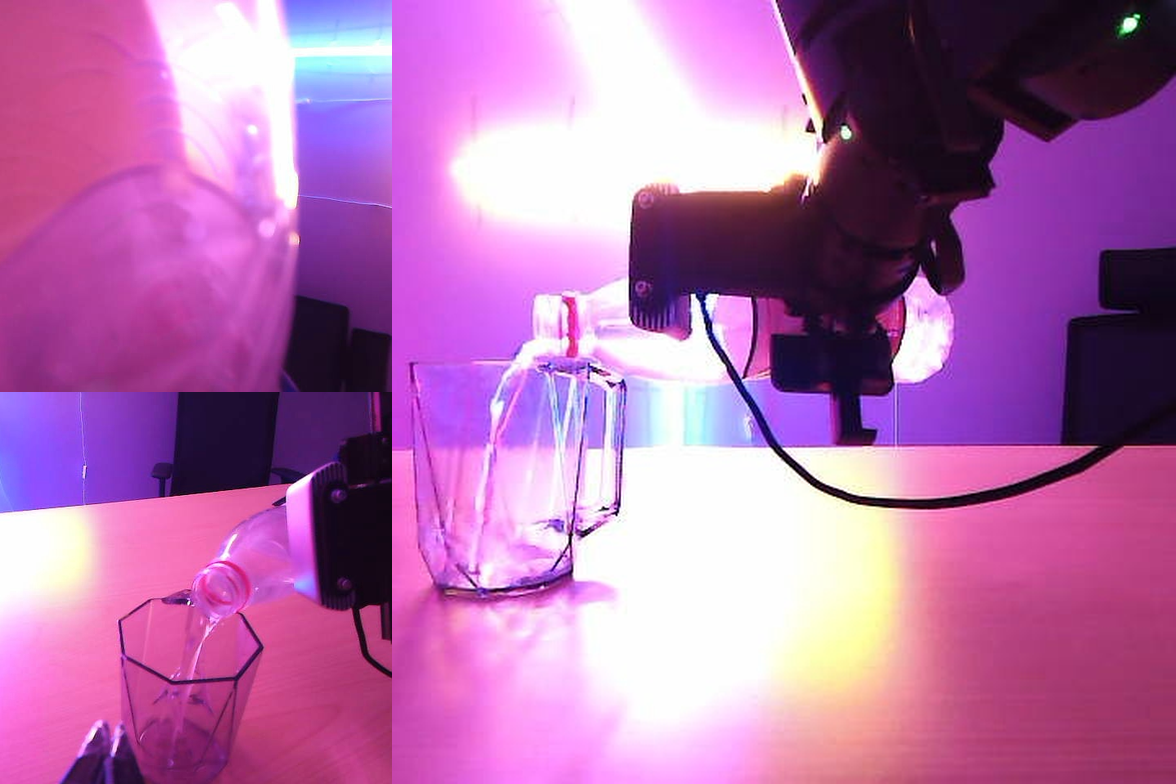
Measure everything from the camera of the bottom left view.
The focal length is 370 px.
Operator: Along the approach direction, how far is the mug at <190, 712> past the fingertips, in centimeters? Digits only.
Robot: 7.1
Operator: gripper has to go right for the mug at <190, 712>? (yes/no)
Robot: Yes.
